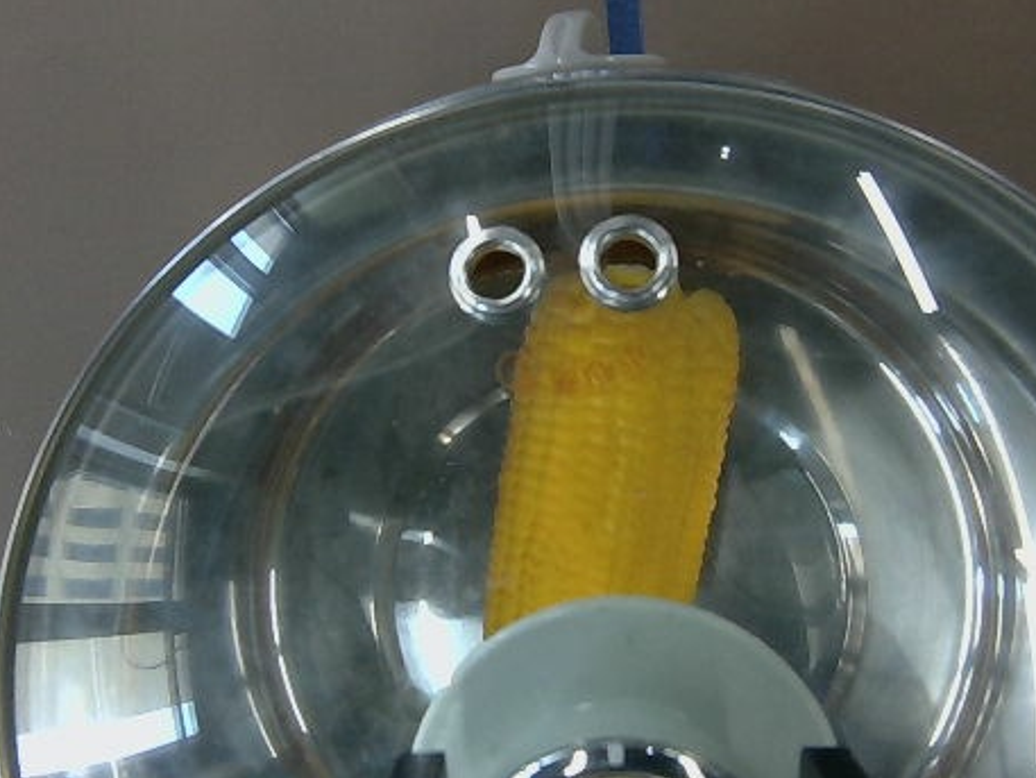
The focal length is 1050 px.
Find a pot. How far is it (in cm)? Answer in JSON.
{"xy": [987, 518], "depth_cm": 25.5}
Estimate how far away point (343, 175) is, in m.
0.20
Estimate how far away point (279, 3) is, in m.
0.32
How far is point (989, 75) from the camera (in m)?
0.30
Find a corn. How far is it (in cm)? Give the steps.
Pixel: (620, 393)
Edge pixels: (507, 450), (717, 475)
Size in the image = √((717 − 507)² + (475 − 450)²) = 211 px
Actual size ≈ 4.8 cm
Distance = focal length × actual size / size in the image = 1050 × 4.8 / 211 = 23.9 cm
